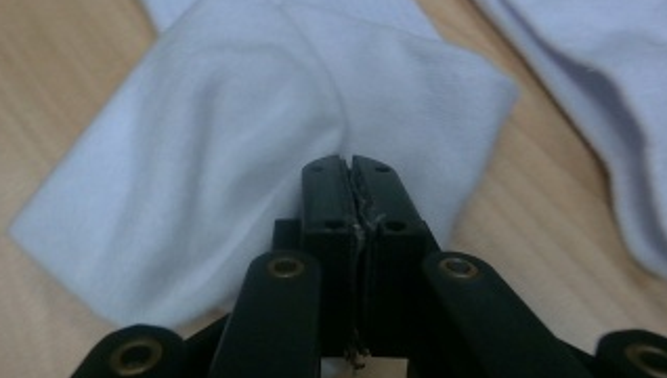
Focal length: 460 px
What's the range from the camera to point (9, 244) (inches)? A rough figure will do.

4 in

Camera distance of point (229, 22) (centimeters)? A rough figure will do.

10 cm

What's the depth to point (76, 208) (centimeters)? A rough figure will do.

9 cm

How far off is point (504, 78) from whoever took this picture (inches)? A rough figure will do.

4 in

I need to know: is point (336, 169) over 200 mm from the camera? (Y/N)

N

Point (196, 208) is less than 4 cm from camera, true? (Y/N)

N

